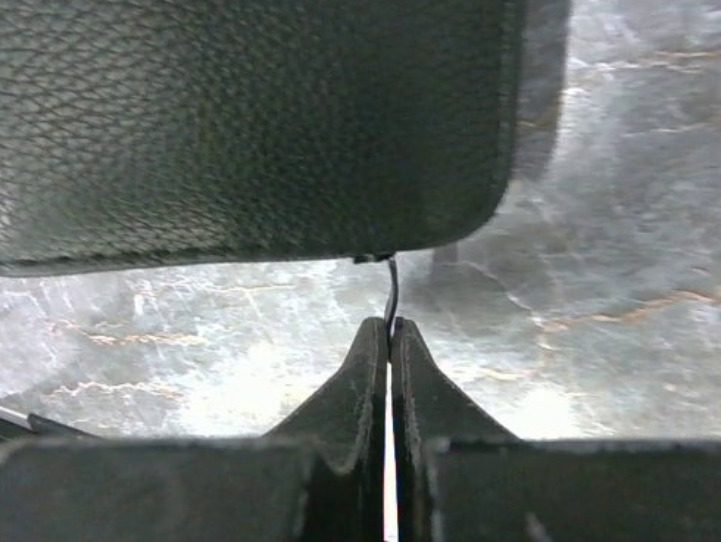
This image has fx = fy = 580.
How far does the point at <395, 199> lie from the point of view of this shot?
11.5 cm

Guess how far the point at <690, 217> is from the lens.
10.9 cm

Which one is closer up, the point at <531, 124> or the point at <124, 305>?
The point at <531, 124>

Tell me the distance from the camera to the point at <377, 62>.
10.3 cm

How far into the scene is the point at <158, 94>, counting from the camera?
10.4 cm

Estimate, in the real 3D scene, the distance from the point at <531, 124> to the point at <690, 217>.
3.7 cm

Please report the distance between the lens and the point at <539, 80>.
11.3 cm

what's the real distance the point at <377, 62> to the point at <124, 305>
16.8 cm

